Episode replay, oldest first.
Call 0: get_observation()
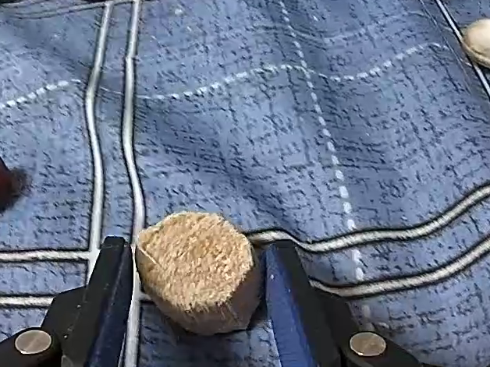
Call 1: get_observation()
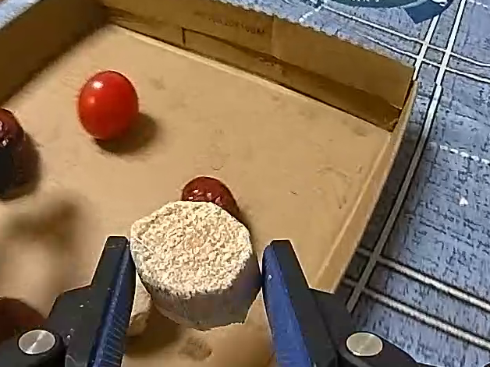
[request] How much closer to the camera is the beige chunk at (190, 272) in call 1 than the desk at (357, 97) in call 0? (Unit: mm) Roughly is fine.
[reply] 61
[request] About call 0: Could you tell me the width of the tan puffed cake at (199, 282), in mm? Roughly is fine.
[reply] 30
